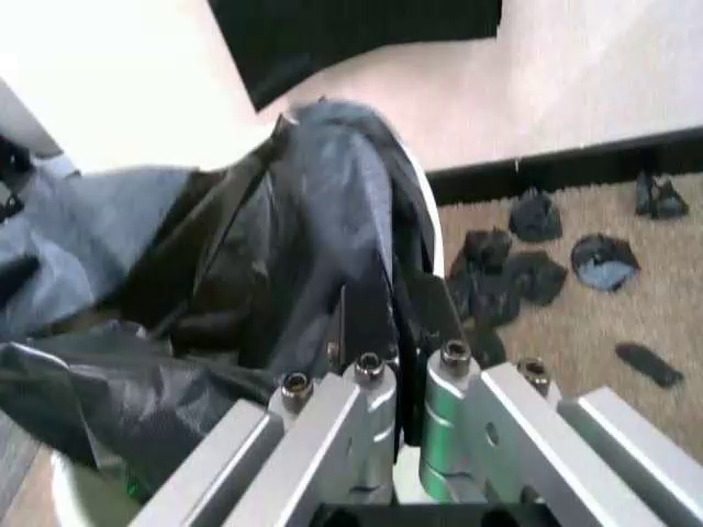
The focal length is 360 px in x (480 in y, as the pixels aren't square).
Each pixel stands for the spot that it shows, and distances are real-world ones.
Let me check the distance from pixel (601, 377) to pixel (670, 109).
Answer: 26.0 centimeters
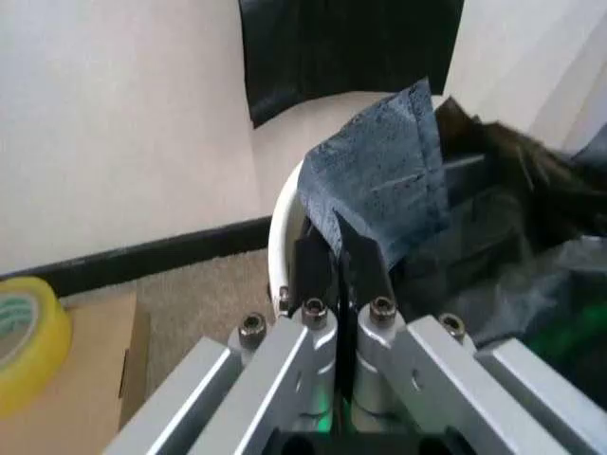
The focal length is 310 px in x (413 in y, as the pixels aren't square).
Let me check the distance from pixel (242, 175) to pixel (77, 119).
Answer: 22.1 centimeters
